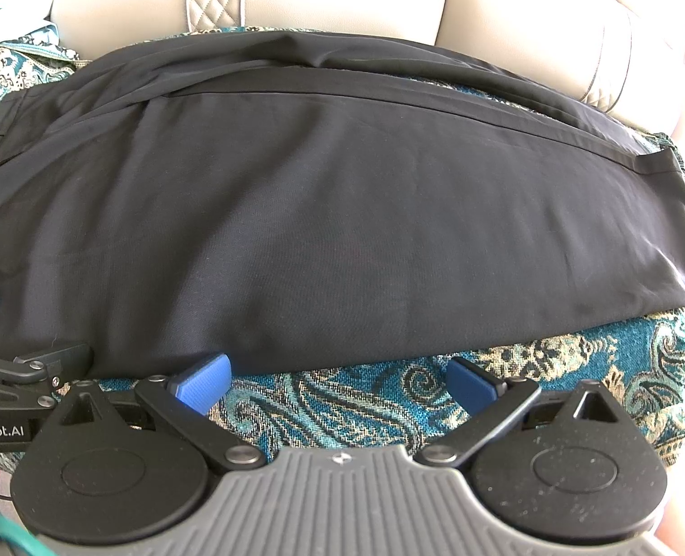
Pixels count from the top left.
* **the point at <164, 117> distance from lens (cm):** 24.2
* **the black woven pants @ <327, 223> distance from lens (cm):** 22.1
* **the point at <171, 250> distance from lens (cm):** 19.5
